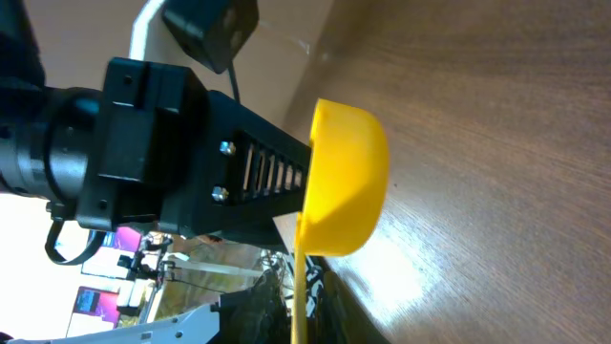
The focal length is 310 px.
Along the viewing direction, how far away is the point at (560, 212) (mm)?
230 mm.
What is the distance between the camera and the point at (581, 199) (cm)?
22.1 cm from the camera.
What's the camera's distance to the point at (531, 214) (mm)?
247 mm from the camera.
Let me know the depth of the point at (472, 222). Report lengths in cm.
Depth: 28.9 cm.
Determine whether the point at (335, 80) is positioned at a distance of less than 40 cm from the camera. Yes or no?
no
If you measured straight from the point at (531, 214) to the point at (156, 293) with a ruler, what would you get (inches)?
Looks like 79.9 in.
